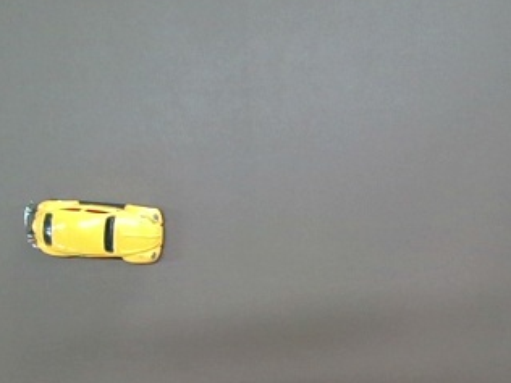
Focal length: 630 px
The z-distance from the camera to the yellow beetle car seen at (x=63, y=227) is 50 centimetres.
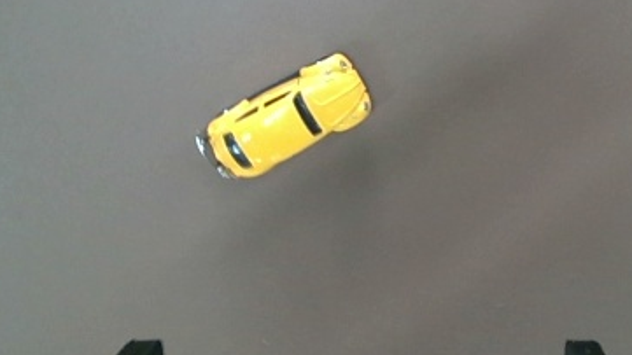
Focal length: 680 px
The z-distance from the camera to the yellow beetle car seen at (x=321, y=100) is 43 centimetres.
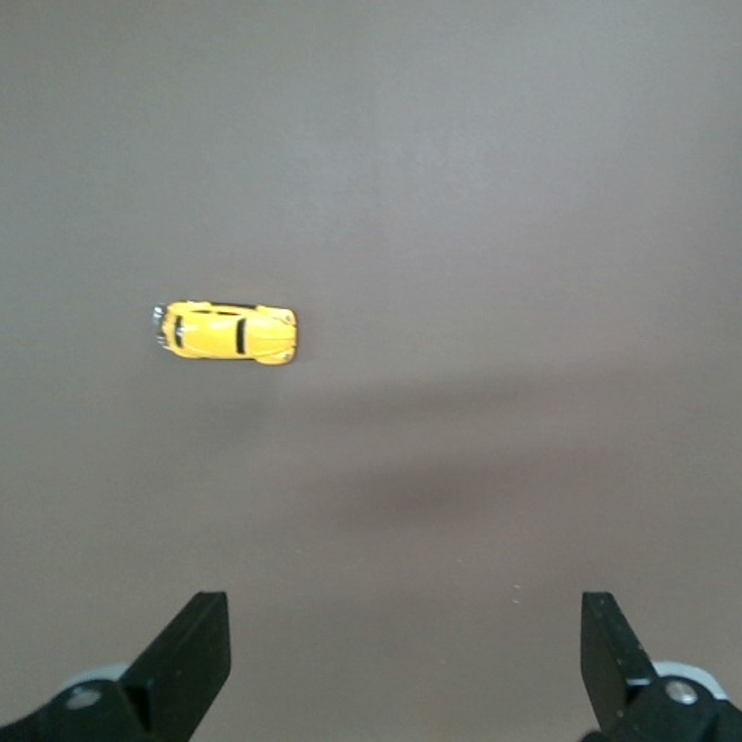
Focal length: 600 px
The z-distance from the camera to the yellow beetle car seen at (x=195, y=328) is 48 centimetres.
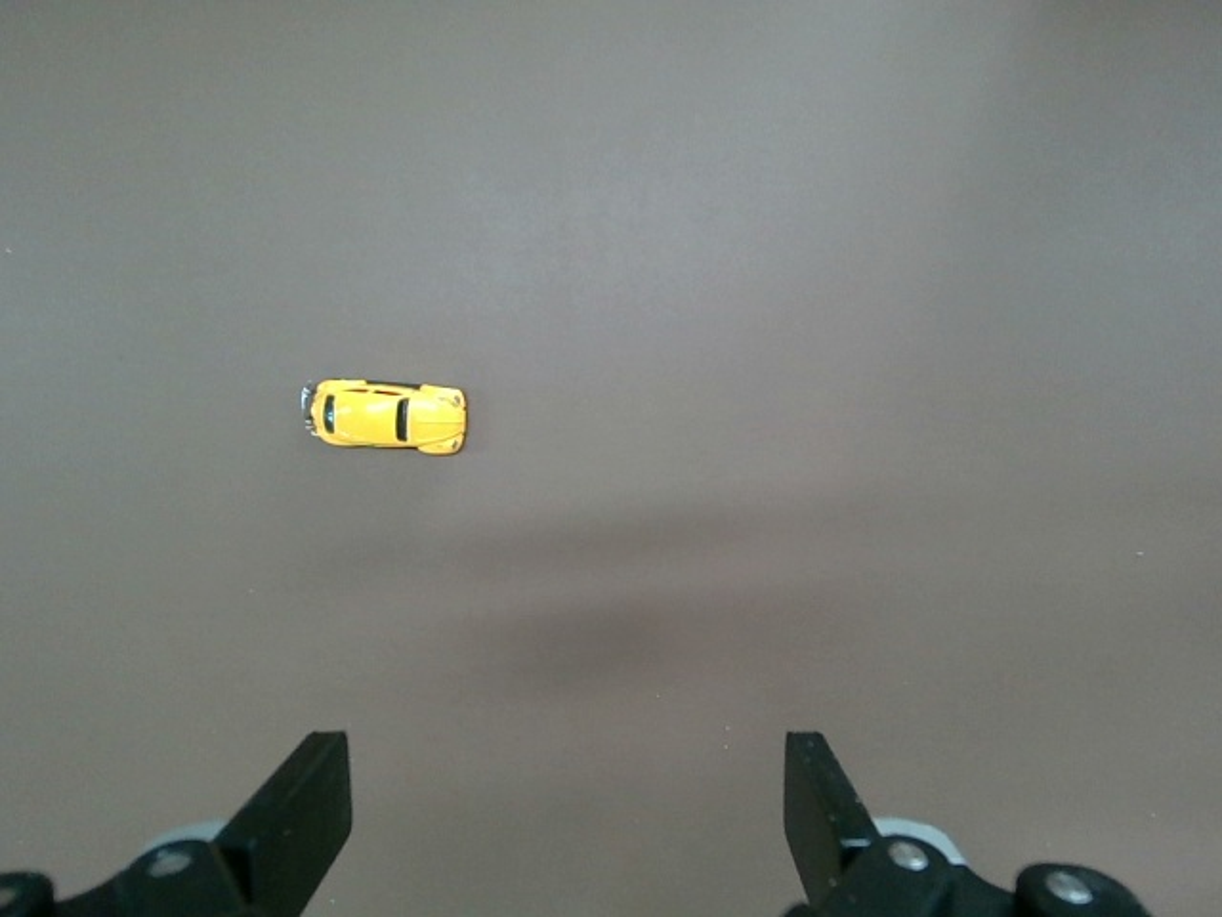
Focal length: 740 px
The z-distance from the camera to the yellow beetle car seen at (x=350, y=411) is 50 centimetres.
